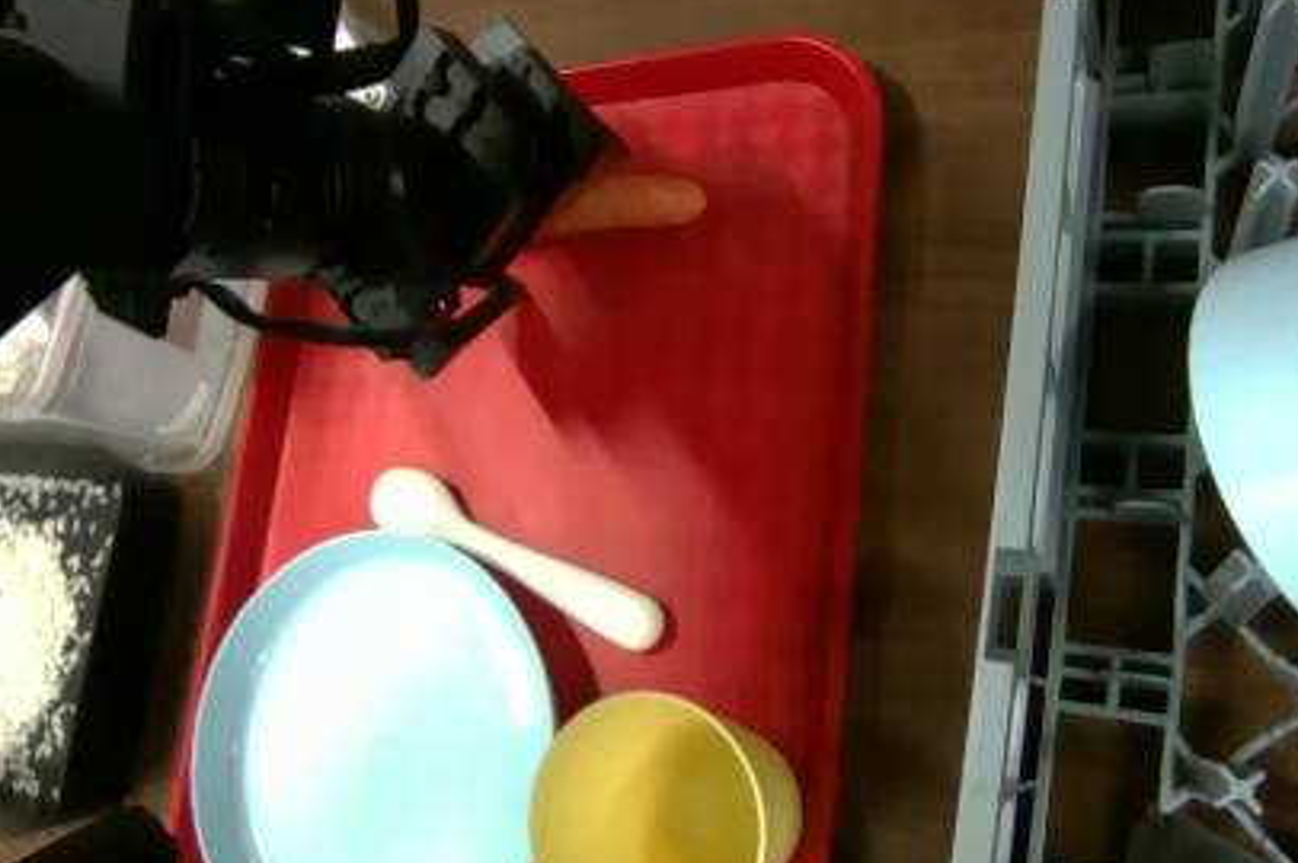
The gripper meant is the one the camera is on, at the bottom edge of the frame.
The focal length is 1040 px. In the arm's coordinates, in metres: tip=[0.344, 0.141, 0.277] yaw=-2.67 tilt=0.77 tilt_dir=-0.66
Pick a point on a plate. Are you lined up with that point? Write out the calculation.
Plate: pixel (375, 727)
Where the gripper would land if lowered straight down: (963, 780)
Offset right in the picture ≈ -0.244 m
Offset up in the picture ≈ 0.017 m
Picture right, in the arm's axes = (cos(yaw), sin(yaw)) = (cos(-2.67), sin(-2.67)) = (-0.891, -0.454)
Picture up, in the arm's axes = (-sin(yaw), cos(yaw)) = (0.454, -0.891)
Move = offset right × picture right + offset up × picture up = -0.244 × (-0.891, -0.454) + 0.017 × (0.454, -0.891) = (0.225, 0.096) m
New position = tip + move = (0.344, 0.141) + (0.225, 0.096) = (0.569, 0.237) m
Distance to move = √(0.225² + 0.096²) = 0.245 m
Lined up (within 0.02 m)? 0.245 ≥ 0.02, so no
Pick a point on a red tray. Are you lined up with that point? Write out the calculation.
Red tray: pixel (637, 429)
Where the gripper would land if lowered straight down: (963, 780)
Offset right in the picture ≈ -0.121 m
Offset up in the picture ≈ 0.137 m
Picture right, in the arm's axes = (cos(yaw), sin(yaw)) = (cos(-2.67), sin(-2.67)) = (-0.891, -0.454)
Picture up, in the arm's axes = (-sin(yaw), cos(yaw)) = (0.454, -0.891)
Move = offset right × picture right + offset up × picture up = -0.121 × (-0.891, -0.454) + 0.137 × (0.454, -0.891) = (0.170, -0.067) m
New position = tip + move = (0.344, 0.141) + (0.170, -0.067) = (0.514, 0.074) m
Distance to move = √(0.170² + (-0.067)²) = 0.183 m
Lined up (within 0.02 m)? 0.183 ≥ 0.02, so no
